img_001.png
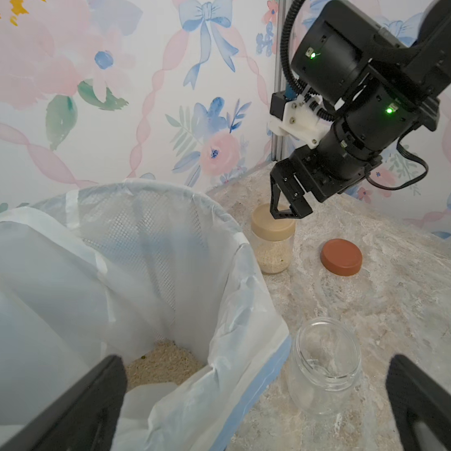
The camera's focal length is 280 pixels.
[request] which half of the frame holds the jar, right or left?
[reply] Right
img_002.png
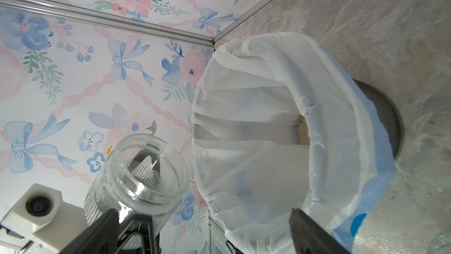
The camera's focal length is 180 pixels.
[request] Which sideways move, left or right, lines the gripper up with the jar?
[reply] Left
